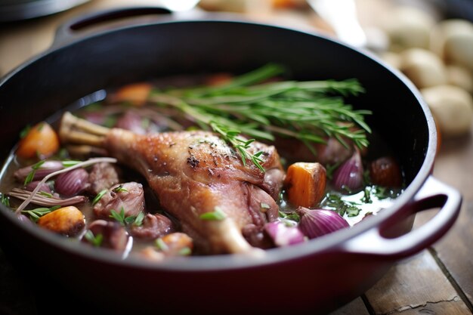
Compare the depth of the potato at (x=407, y=28) and the rosemary sprig at (x=271, y=109). Which is farther?
The potato.
What distance separates the sliced carrot at (x=63, y=220) from the camera? No need to be exact.
52 cm.
3 cm wide hole, the potato at (x=407, y=28) pass or not
True or false?
False.
